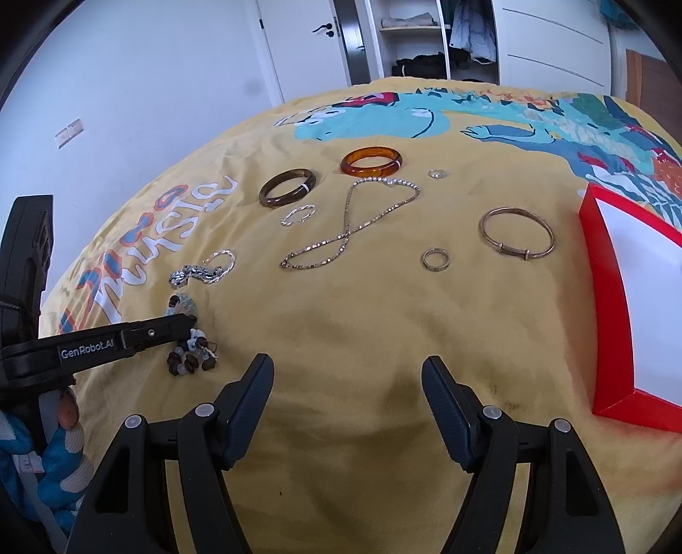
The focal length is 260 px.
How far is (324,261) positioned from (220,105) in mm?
2092

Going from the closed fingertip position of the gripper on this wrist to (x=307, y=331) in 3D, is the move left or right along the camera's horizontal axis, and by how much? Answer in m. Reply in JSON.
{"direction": "left", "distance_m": 0.026}

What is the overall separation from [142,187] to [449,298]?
176.5cm

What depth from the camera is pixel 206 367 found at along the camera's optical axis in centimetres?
15.0

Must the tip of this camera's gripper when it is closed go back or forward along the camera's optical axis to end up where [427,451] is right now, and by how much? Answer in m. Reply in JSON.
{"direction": "back", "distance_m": 0.026}

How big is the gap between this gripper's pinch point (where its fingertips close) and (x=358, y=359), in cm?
1.4

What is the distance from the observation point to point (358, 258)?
199mm

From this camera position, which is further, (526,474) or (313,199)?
(313,199)

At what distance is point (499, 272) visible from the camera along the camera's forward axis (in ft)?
0.54

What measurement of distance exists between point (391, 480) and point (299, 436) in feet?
0.17

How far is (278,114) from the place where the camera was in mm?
715

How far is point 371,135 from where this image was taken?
1.207 feet

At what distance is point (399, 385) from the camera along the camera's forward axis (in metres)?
0.13

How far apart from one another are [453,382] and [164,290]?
257mm

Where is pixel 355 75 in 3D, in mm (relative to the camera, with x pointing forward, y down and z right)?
(1394, -1516, 60)

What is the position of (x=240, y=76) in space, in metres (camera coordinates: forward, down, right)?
(1.491, -1.762, -0.882)

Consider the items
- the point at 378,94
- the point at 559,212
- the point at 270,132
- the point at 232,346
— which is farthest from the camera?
the point at 378,94

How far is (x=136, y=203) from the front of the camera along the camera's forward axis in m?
0.49

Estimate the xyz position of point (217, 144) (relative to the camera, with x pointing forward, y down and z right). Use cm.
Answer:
(61.2, -42.7, -37.8)

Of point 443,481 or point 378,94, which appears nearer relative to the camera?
point 443,481

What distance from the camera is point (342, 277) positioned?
0.19 m

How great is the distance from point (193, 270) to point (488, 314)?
0.26m

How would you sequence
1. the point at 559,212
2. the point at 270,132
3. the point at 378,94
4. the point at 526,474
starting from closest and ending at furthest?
1. the point at 526,474
2. the point at 559,212
3. the point at 270,132
4. the point at 378,94

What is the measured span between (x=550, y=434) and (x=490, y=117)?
56.8cm

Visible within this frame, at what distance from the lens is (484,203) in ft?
0.72

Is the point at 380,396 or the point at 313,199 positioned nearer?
the point at 380,396

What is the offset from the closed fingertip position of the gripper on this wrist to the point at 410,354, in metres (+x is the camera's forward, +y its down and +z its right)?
(0.010, -0.001, 0.034)
